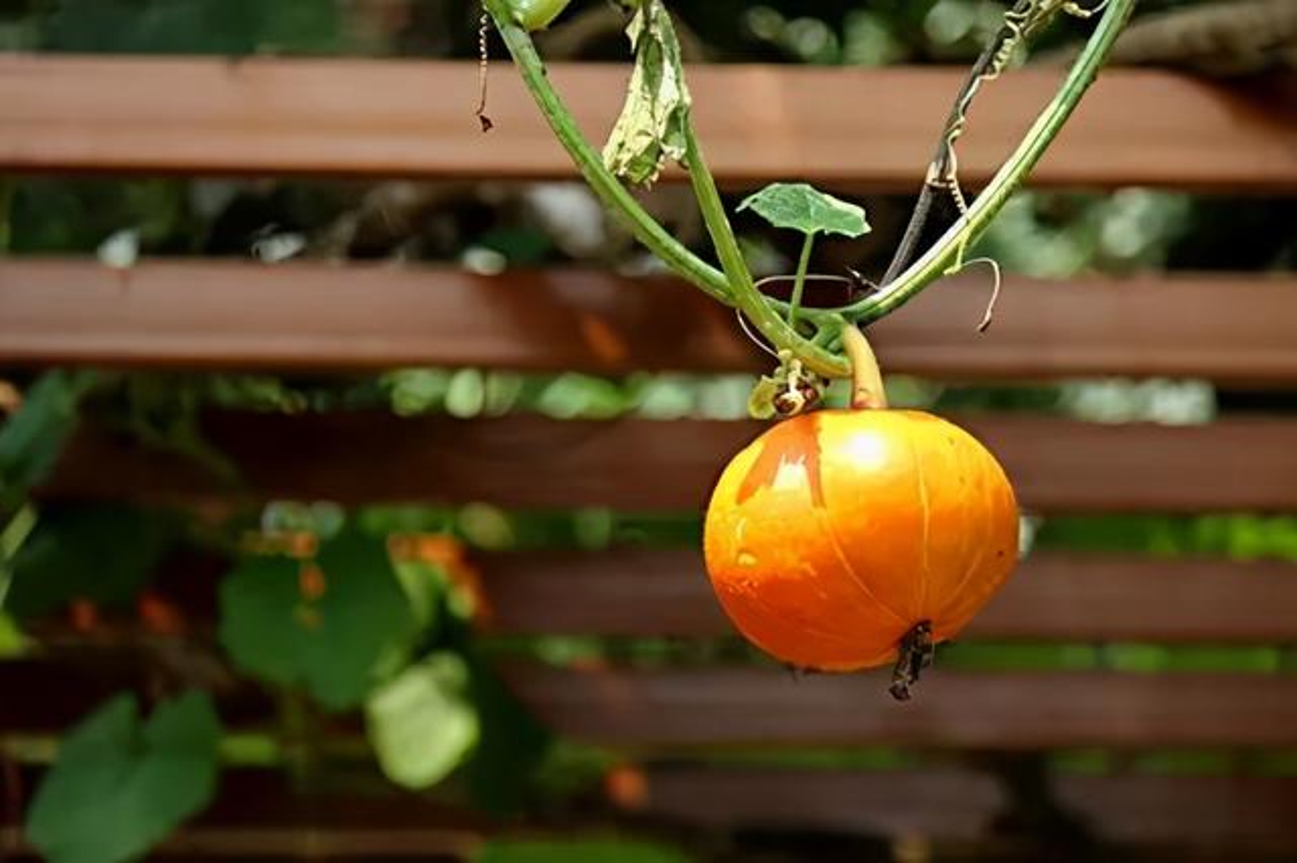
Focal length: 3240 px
length estimate for the pumpkin stem at [864, 371] ... 0.04 meters.
direct distance the pumpkin stem at [864, 371]–the ripe pumpkin fruit at [858, 535] ... 0.08 meters.
the pumpkin stem at [864, 371] grasp width ... 0.01 meters.
